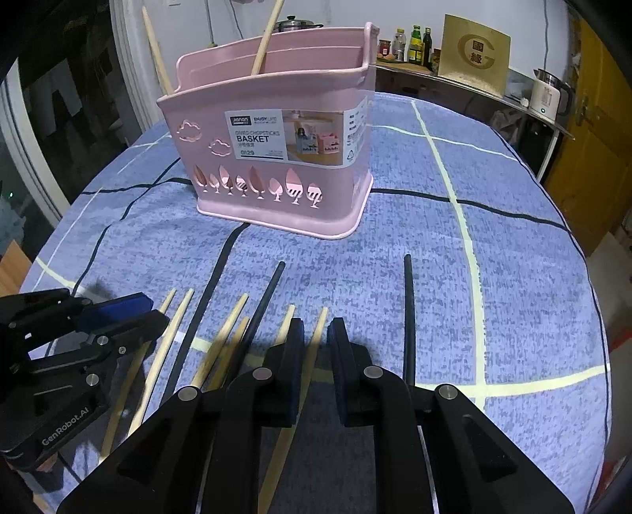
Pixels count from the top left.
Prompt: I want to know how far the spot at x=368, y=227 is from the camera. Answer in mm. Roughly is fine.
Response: 169

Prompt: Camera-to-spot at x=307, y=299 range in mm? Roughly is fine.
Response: 138

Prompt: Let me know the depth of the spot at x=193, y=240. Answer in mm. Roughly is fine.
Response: 173

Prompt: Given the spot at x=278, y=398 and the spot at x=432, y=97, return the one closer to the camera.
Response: spot at x=278, y=398

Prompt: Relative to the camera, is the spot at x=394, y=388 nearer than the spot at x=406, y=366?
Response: Yes.

